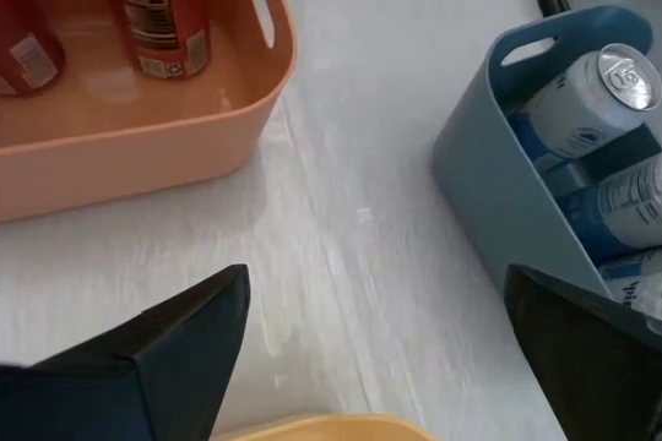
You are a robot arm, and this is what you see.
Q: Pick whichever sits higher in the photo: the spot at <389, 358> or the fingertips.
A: the fingertips
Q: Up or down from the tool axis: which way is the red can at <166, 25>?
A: up
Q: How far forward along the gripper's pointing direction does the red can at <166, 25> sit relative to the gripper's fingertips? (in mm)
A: 201 mm
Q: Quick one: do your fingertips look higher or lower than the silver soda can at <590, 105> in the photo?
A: lower
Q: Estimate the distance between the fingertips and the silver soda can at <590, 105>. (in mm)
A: 258 mm
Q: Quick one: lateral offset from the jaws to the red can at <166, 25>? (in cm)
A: left 13.3 cm
